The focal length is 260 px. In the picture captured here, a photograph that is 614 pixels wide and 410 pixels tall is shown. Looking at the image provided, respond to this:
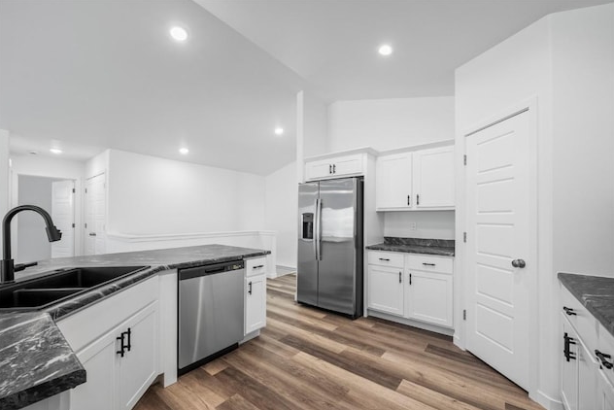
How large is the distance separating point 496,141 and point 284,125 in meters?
3.45

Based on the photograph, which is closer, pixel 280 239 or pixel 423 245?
pixel 423 245

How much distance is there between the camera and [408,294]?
3046 mm

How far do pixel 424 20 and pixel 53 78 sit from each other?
3.96 meters

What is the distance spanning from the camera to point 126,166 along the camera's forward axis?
4888mm

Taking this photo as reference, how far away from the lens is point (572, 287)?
1501 millimetres

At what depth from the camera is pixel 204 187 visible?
20.3ft

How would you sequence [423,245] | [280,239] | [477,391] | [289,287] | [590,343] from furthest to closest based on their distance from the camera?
[280,239]
[289,287]
[423,245]
[477,391]
[590,343]

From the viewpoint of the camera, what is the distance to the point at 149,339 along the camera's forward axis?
69.8 inches

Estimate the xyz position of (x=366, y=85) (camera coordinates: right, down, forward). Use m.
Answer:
(0.77, -1.53, 3.41)

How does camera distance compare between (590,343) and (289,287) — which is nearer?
(590,343)

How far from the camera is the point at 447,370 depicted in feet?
7.15

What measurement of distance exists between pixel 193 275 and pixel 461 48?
3017mm

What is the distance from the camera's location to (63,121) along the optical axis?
12.5 feet

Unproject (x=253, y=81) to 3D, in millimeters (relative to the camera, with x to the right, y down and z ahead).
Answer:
(-732, -1680, 3582)

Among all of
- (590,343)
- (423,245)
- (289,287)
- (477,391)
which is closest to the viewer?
(590,343)

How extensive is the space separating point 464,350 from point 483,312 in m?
0.49

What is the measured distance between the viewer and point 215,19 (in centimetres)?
263

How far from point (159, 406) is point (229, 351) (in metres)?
0.75

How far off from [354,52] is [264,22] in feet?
2.95

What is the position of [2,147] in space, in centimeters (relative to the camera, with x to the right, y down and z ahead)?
(-443, -84, 383)

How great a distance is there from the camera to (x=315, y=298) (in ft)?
11.8
